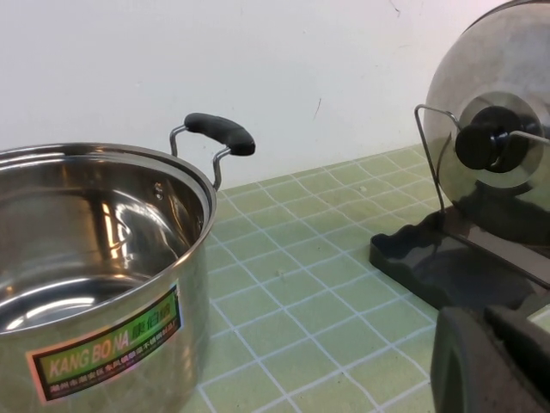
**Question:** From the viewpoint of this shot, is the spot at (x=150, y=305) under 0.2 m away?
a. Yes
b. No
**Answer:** b

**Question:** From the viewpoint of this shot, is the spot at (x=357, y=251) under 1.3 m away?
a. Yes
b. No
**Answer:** a

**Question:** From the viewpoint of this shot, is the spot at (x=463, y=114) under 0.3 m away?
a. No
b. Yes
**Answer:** a

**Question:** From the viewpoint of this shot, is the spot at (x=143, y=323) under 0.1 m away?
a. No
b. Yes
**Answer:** a

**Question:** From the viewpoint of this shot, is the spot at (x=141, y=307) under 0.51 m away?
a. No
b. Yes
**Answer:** b

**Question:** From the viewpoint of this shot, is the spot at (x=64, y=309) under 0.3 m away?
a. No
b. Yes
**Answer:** a

